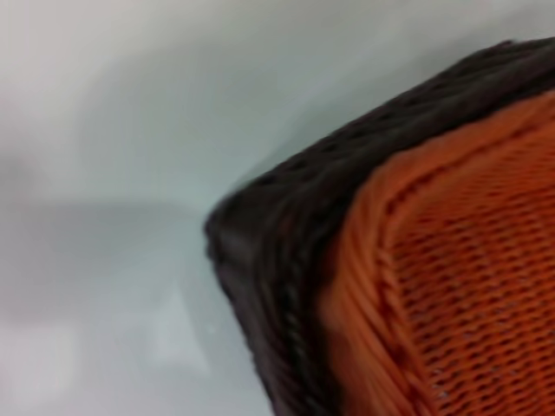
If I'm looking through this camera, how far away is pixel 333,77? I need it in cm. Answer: 28.1
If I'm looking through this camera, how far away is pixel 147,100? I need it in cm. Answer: 23.2
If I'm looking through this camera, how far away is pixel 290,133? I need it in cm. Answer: 27.4
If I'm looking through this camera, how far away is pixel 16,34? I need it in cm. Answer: 20.0
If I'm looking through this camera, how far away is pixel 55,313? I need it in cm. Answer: 23.1
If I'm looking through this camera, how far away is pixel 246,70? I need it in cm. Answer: 25.4
